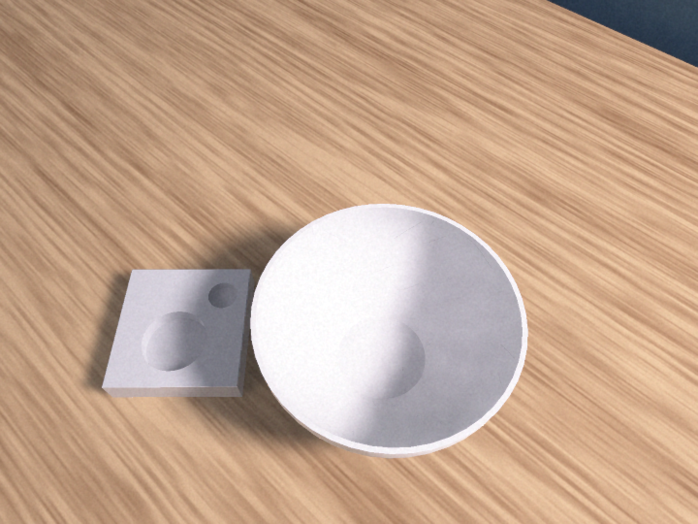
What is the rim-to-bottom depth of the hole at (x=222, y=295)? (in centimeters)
0.6 centimeters.
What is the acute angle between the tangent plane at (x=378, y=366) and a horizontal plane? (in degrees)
0 deg.
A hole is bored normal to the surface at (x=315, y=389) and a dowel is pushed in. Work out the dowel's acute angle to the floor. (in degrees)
50 deg.
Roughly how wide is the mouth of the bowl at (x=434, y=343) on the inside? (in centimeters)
13.6 centimeters.
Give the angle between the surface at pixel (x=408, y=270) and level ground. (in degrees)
48 deg.
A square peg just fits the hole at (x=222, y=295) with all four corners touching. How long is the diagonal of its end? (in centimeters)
1.8 centimeters.
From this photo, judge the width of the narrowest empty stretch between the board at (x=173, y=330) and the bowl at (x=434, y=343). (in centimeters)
2.5 centimeters.
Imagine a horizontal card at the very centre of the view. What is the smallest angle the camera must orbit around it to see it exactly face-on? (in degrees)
33 deg.
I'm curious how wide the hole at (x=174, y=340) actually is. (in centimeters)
3.8 centimeters.
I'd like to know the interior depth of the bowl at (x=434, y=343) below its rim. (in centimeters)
5.9 centimeters.
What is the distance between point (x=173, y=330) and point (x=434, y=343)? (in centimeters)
16.1 centimeters.
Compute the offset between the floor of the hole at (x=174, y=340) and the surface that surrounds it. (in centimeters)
0.9 centimeters.
